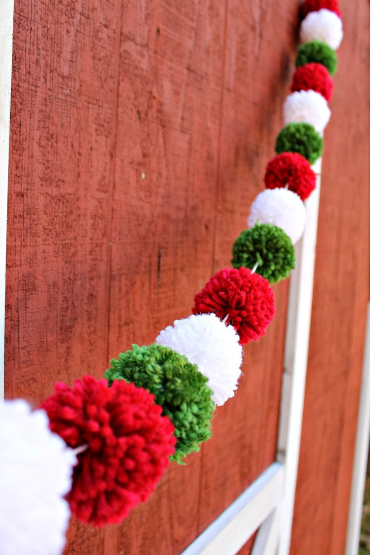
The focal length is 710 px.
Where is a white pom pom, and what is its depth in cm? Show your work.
Position in the image: (208, 351)
Edges: (180, 319), (236, 386)
Size in pixels = √((236 - 180)² + (386 - 319)²) = 87 px
Actual size ≈ 5.7 cm
Depth = focal length × actual size / size in pixels = 710 × 5.7 / 87 = 46.5 cm
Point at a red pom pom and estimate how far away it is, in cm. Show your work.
Position in the image: (110, 445)
Edges: (97, 380), (124, 517)
Size in pixels = √((124 - 97)² + (517 - 380)²) = 140 px
Actual size ≈ 7.5 cm
Depth = focal length × actual size / size in pixels = 710 × 7.5 / 140 = 38.0 cm
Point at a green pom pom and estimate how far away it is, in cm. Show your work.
Position in the image: (169, 391)
Edges: (133, 345), (209, 436)
Size in pixels = √((209 - 133)² + (436 - 345)²) = 119 px
Actual size ≈ 7.4 cm
Depth = focal length × actual size / size in pixels = 710 × 7.4 / 119 = 44.2 cm
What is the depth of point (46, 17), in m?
0.514
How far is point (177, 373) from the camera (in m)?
0.436
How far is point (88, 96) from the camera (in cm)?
56.4
